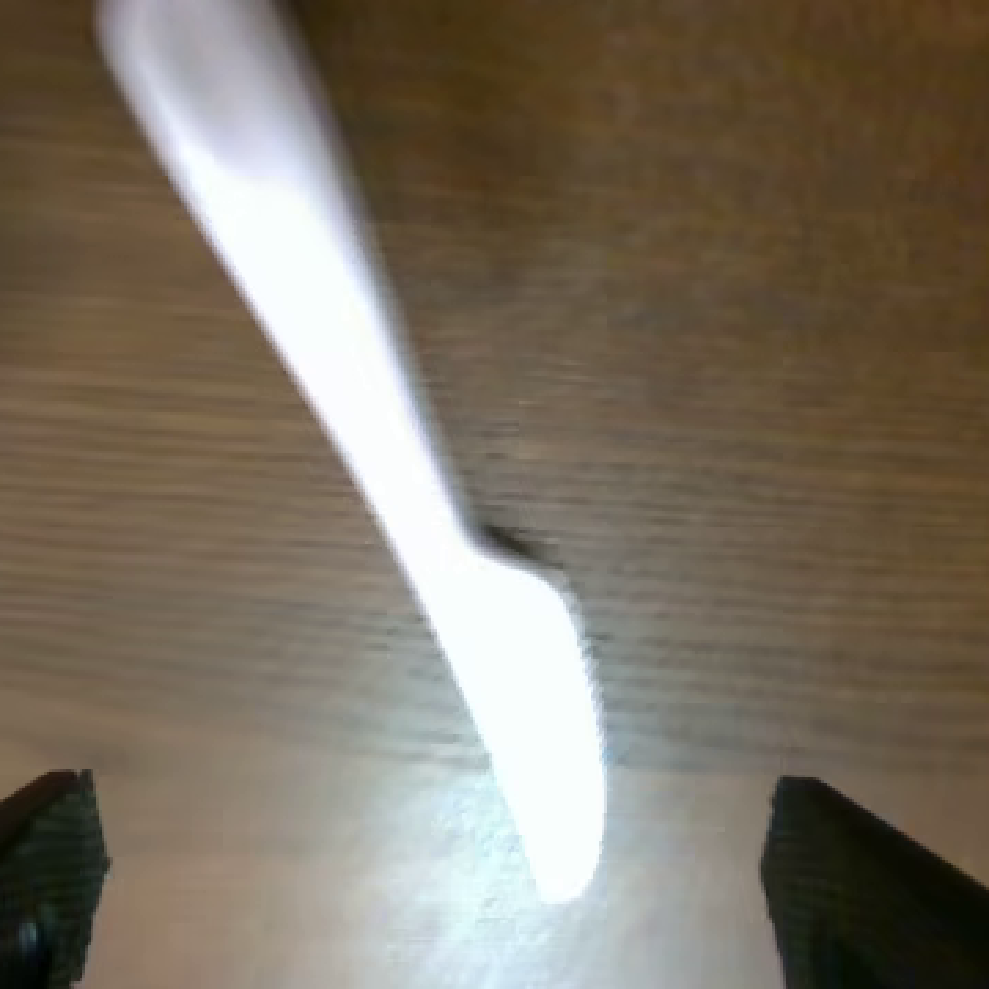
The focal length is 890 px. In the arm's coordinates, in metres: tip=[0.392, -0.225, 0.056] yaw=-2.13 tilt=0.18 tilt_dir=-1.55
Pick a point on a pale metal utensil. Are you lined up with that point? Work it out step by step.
Pale metal utensil: pixel (207, 59)
Spot straight below the gripper: (368, 574)
Gap right in the image ≈ -0.021 m
Gap up in the image ≈ 0.081 m
Image right, in the arm's axes = (cos(yaw), sin(yaw)) = (cos(-2.13), sin(-2.13)) = (-0.531, -0.848)
Image up, in the arm's axes = (-sin(yaw), cos(yaw)) = (0.848, -0.531)
Move = gap right × image right + gap up × image up = -0.021 × (-0.531, -0.848) + 0.081 × (0.848, -0.531) = (0.080, -0.025) m
Target = tip + move = (0.392, -0.225) + (0.080, -0.025) = (0.472, -0.250) m
Distance to move = √(0.080² + (-0.025)²) = 0.084 m
Lined up (within 0.02 m)? 0.084 ≥ 0.02, so no
